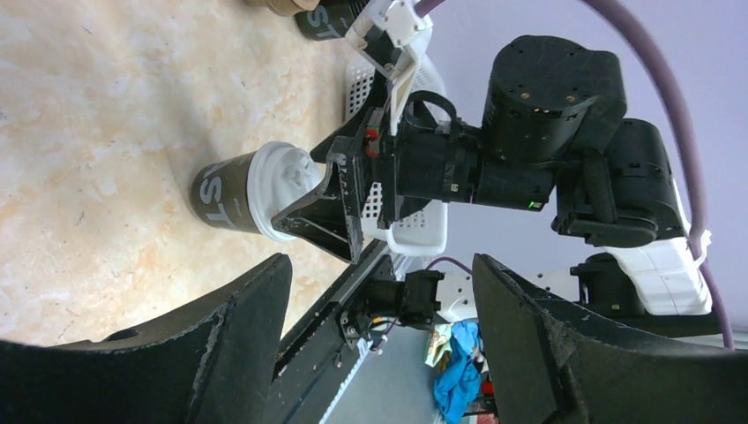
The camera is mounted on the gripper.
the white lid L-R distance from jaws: 3.3 in left.
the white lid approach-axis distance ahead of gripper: 6.1 in.
